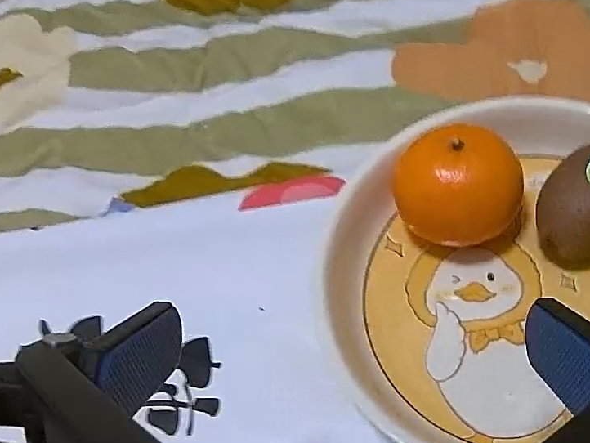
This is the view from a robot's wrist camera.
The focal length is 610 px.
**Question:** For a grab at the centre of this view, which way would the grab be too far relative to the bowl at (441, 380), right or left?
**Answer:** left

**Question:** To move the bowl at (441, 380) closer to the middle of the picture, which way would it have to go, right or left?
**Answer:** left

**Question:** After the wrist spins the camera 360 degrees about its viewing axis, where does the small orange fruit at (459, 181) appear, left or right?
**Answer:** right

